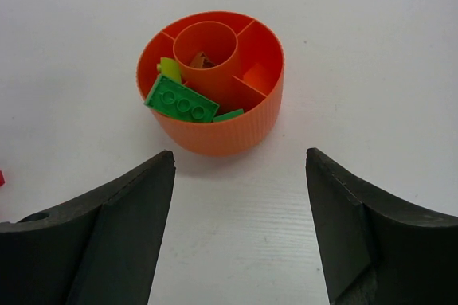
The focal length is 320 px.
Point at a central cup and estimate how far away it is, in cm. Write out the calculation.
Location: (213, 38)
Edges: (202, 21), (211, 99)
Apparent size = sqrt((211 - 202)**2 + (99 - 21)**2) = 79 px
Physical size ~ 7.9 cm
Distance = focal length * physical size / apparent size = 320 * 7.9 / 79 = 32.0 cm
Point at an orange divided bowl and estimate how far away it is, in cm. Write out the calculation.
Location: (250, 70)
Edges: (210, 12), (210, 154)
Apparent size = 154 - 12 = 142 px
Physical size ~ 16.1 cm
Distance = focal length * physical size / apparent size = 320 * 16.1 / 142 = 36.3 cm
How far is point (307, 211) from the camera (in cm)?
32.7
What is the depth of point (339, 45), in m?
0.444
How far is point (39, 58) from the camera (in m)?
0.465
